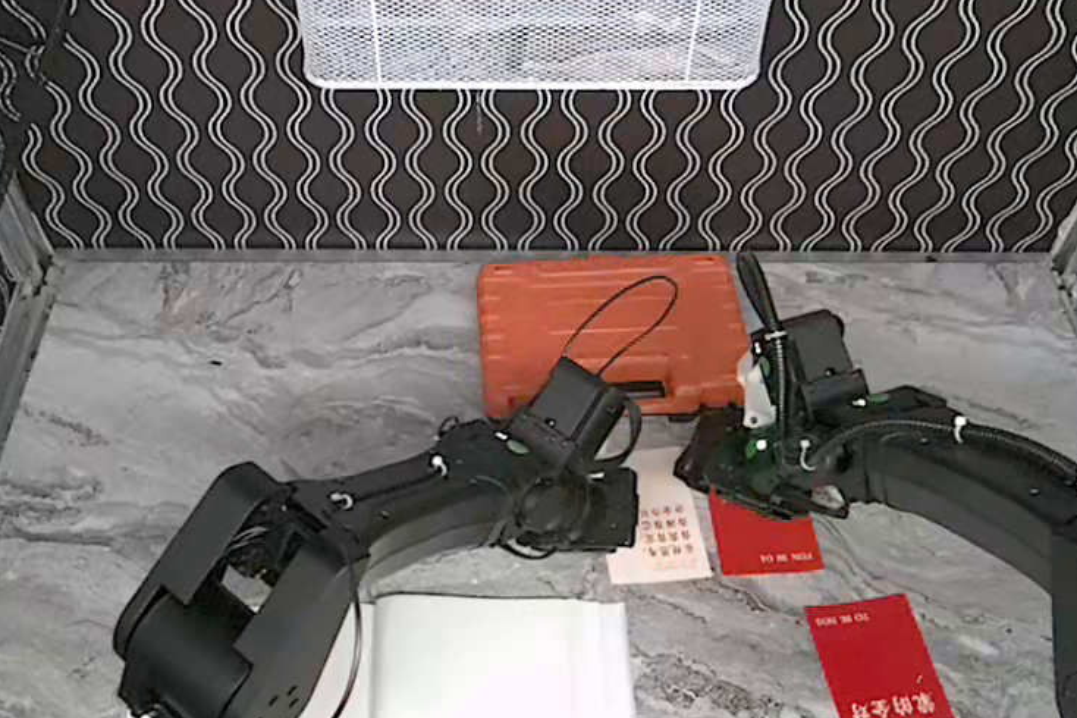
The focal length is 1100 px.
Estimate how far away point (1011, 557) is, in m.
0.59
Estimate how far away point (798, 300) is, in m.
1.20
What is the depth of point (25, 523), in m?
1.02
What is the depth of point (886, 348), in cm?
116.5
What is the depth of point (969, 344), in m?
1.16
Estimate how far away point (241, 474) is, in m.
0.58
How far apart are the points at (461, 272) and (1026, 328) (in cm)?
61.6
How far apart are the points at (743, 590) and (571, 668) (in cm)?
17.6
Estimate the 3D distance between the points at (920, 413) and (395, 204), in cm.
68.6
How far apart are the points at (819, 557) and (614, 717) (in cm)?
24.9
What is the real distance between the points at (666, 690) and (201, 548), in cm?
49.3
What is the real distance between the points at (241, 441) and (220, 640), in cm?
56.1
